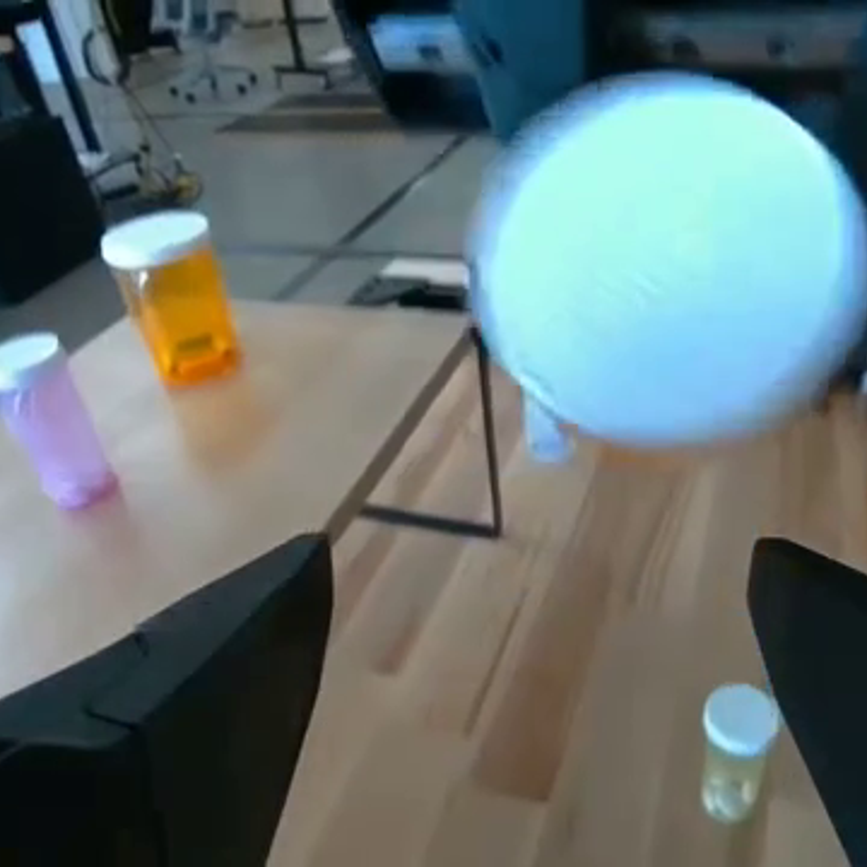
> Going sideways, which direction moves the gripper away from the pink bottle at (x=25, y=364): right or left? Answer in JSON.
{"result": "right"}
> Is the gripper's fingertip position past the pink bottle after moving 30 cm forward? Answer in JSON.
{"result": true}
